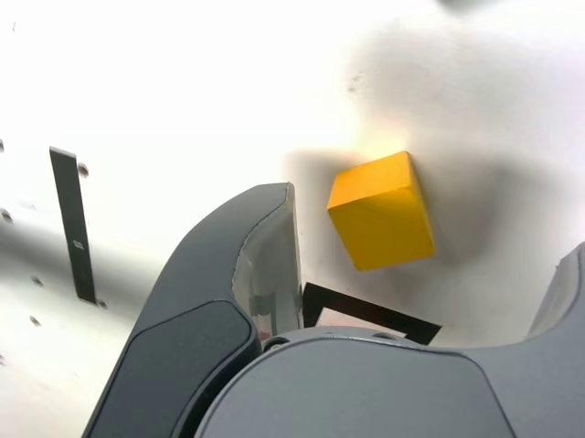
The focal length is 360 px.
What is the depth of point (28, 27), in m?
0.195
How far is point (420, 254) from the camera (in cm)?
16.9
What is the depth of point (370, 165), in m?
0.187
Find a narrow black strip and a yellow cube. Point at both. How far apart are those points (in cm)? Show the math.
Narrow black strip: at (64, 161), depth ≈ 24.0 cm
Yellow cube: at (377, 210), depth ≈ 16.2 cm
Difference in the image plane ≈ 19.5 cm
Depth difference = 24.0 - 16.2 = 7.8 cm
Straight-line distance = sqrt(difference in the image plane^2 + depth difference^2) = sqrt(19.5^2 + 7.8^2) = 21.0 cm
